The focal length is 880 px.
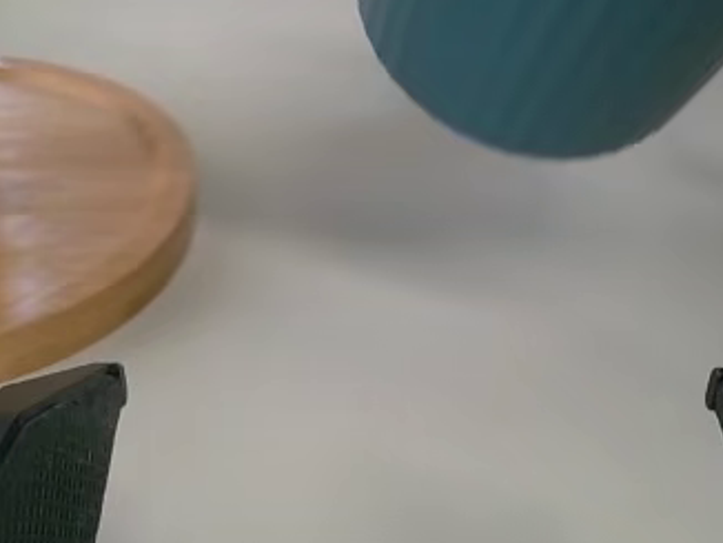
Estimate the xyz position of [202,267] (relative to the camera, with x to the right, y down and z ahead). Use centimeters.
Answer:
(-4.2, -0.1, 23.4)

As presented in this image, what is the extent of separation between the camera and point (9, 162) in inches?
9.10

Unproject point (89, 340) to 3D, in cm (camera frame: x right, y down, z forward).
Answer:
(-6.3, 1.6, 20.3)

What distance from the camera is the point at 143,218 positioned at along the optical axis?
0.725 feet

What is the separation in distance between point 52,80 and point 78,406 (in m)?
0.194

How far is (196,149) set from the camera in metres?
0.277

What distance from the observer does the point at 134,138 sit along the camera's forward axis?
0.803ft

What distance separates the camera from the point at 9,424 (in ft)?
0.244

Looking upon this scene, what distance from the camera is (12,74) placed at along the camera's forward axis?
10.28 inches

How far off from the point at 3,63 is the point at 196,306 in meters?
0.104

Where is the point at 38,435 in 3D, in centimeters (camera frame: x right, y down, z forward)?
(-2.9, 1.5, 7.7)

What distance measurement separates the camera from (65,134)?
0.243 metres

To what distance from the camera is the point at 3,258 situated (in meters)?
0.203

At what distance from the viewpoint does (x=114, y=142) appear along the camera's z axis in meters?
0.243
